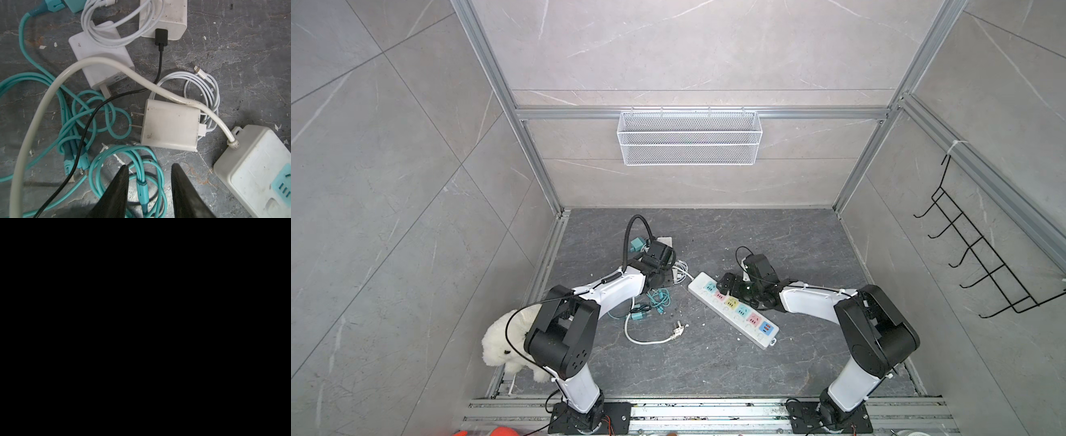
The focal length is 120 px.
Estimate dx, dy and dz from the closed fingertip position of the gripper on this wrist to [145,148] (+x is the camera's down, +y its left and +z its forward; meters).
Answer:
(-0.004, 0.004, 0.050)

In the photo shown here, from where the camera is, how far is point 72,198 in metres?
0.145

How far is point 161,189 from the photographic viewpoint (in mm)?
149

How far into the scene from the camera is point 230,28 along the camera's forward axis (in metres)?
0.168

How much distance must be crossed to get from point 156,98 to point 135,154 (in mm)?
67

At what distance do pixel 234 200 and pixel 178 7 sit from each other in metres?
0.237

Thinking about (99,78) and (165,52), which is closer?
(99,78)

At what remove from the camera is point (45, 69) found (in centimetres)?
13.9

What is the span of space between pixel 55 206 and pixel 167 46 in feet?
0.727

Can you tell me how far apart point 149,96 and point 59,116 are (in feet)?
0.351

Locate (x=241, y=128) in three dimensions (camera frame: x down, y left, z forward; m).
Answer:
(0.025, -0.135, 0.167)

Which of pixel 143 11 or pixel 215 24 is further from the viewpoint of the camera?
pixel 215 24

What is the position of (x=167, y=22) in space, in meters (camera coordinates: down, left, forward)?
(-0.090, -0.024, 0.131)

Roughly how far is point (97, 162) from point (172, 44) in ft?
0.537

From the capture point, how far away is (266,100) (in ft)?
0.560

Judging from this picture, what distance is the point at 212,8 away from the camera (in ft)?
0.545

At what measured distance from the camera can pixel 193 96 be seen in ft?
0.528

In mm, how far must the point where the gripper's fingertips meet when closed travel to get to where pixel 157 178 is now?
67

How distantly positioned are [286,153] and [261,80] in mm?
94

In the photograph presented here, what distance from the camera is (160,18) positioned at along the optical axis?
0.403 ft

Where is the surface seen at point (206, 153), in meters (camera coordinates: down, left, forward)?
(0.055, -0.082, 0.161)

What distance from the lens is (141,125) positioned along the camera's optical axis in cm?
15.4

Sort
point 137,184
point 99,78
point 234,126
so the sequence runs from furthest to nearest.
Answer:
point 234,126, point 137,184, point 99,78

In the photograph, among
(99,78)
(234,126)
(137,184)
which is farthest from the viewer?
(234,126)

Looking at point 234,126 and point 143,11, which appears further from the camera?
point 234,126

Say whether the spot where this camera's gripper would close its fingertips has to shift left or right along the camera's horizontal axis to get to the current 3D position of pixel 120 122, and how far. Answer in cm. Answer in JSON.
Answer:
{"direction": "left", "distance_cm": 3.5}

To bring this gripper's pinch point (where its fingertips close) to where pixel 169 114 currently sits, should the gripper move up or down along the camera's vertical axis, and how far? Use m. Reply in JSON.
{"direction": "up", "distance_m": 0.042}
